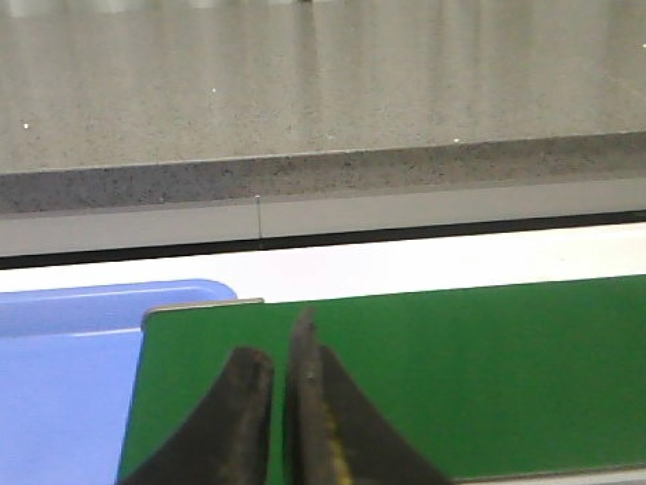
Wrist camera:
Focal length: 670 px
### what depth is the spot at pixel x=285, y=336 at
Roughly 410 millimeters.

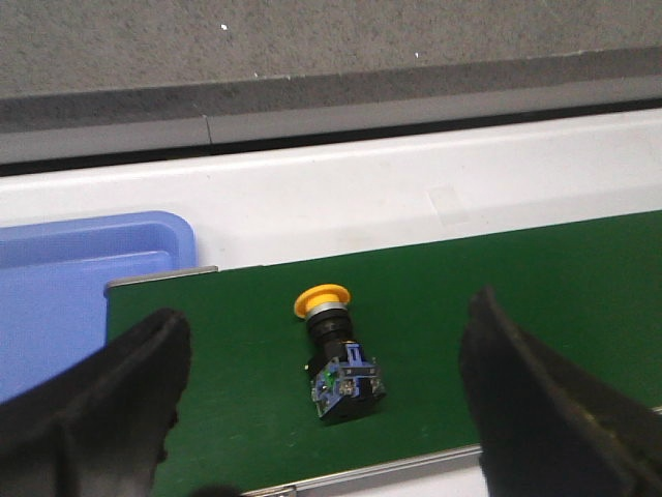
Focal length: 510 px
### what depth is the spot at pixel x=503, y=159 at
Roughly 546 millimeters.

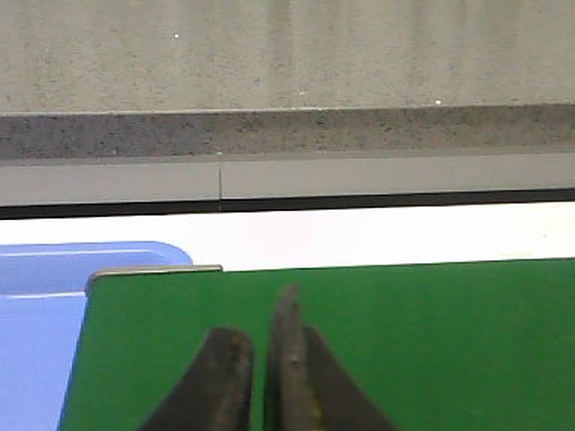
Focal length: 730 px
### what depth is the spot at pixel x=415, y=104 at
Roughly 587 millimeters.

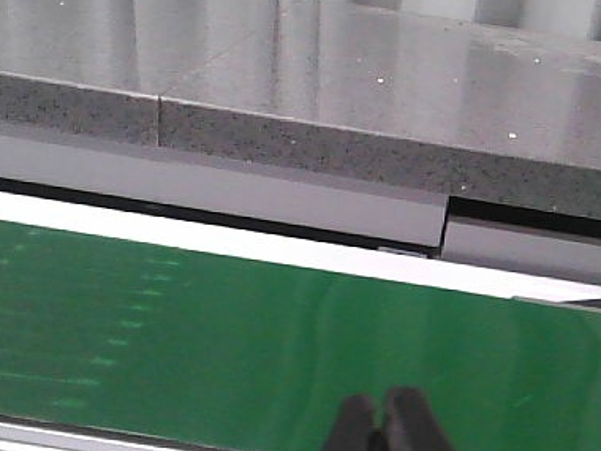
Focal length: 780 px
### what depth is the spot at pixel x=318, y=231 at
Roughly 612 millimeters.

